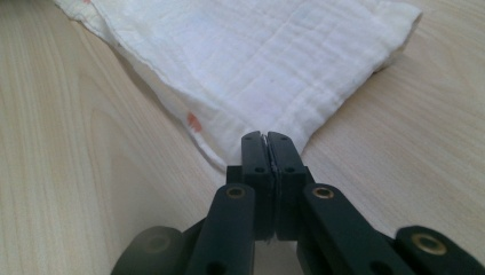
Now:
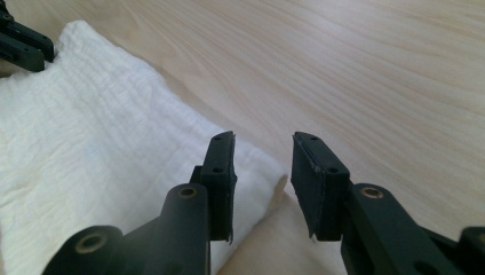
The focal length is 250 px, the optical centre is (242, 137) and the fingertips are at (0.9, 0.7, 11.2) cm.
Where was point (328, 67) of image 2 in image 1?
out of view
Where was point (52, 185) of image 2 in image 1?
[166, 38]
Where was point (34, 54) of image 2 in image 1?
out of view
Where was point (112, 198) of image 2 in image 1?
[227, 56]
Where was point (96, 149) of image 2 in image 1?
[204, 17]
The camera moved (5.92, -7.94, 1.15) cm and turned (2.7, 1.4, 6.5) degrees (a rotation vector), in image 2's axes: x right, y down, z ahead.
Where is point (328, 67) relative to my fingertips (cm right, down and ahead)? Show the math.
In image 1: out of view, so can't triangulate
Estimated depth ≈ 17.9 cm
Right of the camera ≈ 6.3 cm
Down from the camera ≈ -5.1 cm
Offset = (right, down, depth) − fingertips = (6.3, -5.1, 17.9) − (0.9, 0.7, 11.2) = (5.4, -5.8, 6.7) cm
Would closing now pinch that exact spot? no
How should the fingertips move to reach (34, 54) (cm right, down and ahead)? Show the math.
In image 1: out of view, so can't triangulate
Estimated depth ≈ 22.2 cm
Right of the camera = (x − centre x) × depth / focal length = (34 − 242) × 22.2 / 250 = -18.5 cm
Down from the camera = (y − centre y) × depth / focal length = (54 − 137) × 22.2 / 250 = -7.4 cm
Offset = (right, down, depth) − fingertips = (-18.5, -7.4, 22.2) − (0.9, 0.7, 11.2) = (-19.4, -8.1, 11.0) cm
Would closing now pinch that exact spot? no
